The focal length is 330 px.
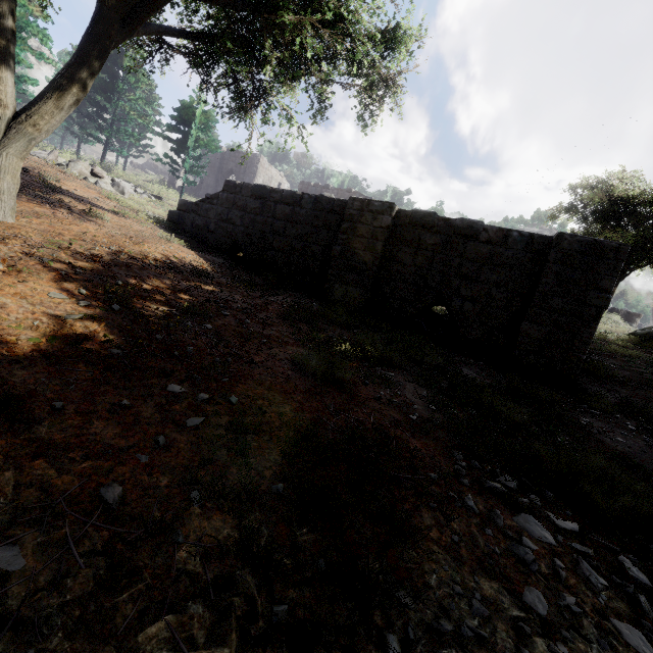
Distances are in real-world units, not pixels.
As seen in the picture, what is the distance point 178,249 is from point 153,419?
261 inches

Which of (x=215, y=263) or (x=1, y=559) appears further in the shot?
(x=215, y=263)

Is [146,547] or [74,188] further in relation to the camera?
[74,188]

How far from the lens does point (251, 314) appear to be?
18.8 ft

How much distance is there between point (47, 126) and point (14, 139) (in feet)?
1.54

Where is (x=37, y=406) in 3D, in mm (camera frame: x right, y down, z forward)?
(-1813, 502, 2047)

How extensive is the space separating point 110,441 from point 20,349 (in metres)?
1.15

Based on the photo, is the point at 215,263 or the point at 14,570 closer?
the point at 14,570

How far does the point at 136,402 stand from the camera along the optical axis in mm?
2453

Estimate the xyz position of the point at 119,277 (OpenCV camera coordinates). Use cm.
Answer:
(-293, -70, 464)

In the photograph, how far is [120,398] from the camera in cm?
243

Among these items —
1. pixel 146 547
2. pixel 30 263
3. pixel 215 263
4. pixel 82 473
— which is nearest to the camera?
pixel 146 547

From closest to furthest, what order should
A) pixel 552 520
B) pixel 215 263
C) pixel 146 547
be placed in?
pixel 146 547 < pixel 552 520 < pixel 215 263

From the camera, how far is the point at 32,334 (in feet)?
8.73

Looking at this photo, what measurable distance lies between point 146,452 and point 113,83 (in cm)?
3559

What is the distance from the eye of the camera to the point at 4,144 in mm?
4582

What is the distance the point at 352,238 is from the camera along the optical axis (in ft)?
29.1

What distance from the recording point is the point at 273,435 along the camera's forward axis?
2.70 meters

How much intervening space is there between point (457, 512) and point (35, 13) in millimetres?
30214

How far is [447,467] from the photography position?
10.1 feet

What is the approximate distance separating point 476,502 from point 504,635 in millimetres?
1048

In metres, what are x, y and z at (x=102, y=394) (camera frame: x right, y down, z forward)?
(-1.64, 0.50, 2.40)

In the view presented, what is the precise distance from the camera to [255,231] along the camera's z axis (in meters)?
10.5
